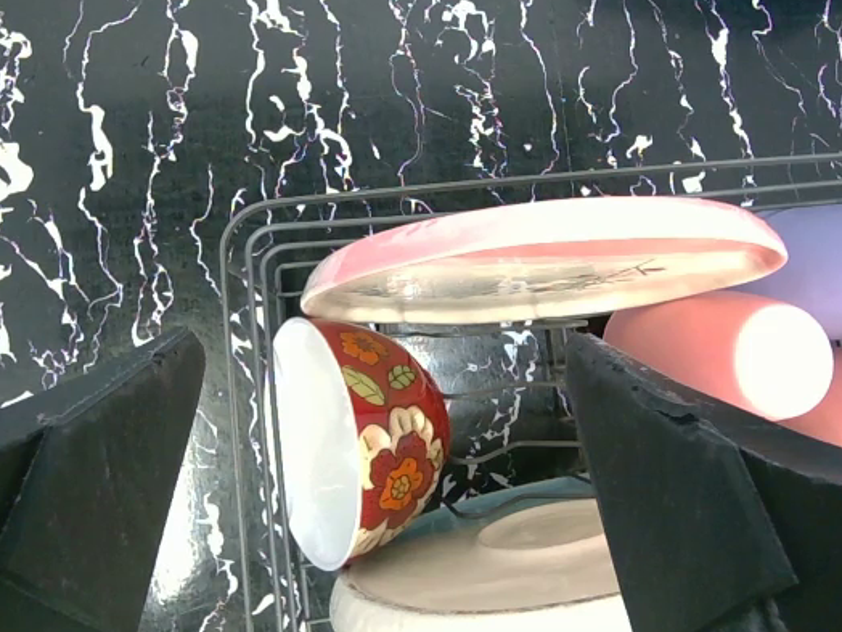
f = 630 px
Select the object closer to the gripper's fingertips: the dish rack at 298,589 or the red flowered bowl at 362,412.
red flowered bowl

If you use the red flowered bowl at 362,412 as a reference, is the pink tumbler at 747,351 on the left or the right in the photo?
right

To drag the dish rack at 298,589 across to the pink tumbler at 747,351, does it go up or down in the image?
up

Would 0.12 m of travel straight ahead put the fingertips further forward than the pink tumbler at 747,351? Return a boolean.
true

